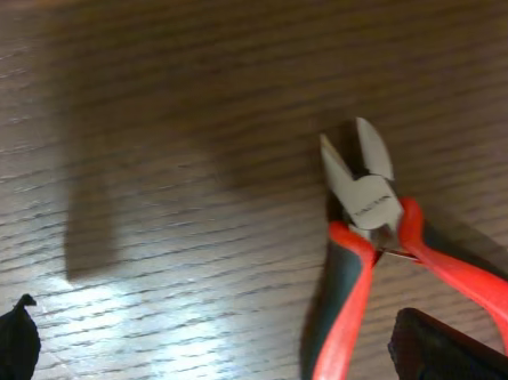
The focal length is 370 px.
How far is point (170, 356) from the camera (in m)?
0.122
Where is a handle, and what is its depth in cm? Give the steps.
Position in the image: (347, 279)
Opposite edges: (317, 314), (359, 321)
Span in the image = √((359 - 317)² + (321 - 314)²) = 43 px
Physical span ≈ 1.3 cm
Distance from the camera = focal length · physical span / span in the image = 370 · 1.3 / 43 = 11.2 cm
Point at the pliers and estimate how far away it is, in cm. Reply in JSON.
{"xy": [382, 217], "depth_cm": 10.3}
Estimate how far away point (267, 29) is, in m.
0.095
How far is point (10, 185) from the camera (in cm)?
10.4
